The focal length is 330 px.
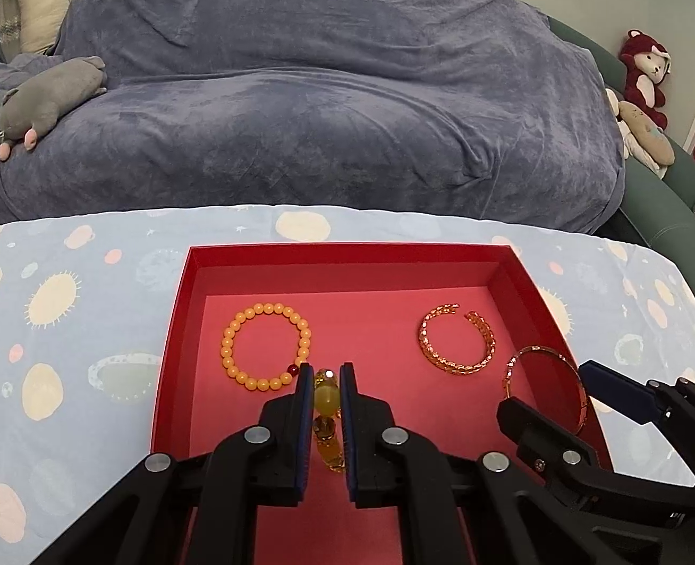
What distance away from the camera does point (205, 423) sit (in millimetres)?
166

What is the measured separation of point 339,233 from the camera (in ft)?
0.972

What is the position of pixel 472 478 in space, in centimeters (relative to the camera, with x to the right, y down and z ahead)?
(3.0, 4.6, 6.3)

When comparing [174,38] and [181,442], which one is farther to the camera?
[174,38]

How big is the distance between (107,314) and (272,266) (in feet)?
0.462

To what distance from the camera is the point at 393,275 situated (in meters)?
0.242

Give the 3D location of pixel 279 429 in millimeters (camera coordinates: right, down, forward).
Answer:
(-17, 39, 79)

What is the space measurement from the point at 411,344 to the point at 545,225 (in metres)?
0.887

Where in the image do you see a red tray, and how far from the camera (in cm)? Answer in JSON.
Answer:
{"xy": [349, 254], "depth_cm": 22.1}

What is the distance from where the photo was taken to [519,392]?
204 millimetres

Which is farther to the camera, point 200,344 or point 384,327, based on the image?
point 384,327

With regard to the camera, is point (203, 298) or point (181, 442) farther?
point (203, 298)

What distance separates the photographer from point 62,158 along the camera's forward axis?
1.733ft

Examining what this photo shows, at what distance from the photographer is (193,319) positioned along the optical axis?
0.628 feet

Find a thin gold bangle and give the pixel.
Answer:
[546, 380]

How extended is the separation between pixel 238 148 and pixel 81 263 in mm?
467

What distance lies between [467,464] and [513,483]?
0.050 ft

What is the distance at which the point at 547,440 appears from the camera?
9.6 centimetres

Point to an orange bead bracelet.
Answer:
[265, 346]

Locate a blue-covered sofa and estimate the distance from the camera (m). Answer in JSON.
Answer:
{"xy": [299, 117], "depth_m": 0.632}

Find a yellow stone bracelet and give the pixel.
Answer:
(327,399)

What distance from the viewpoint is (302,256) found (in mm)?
216

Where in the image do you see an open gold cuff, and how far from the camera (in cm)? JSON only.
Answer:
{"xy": [457, 346], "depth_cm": 22.6}
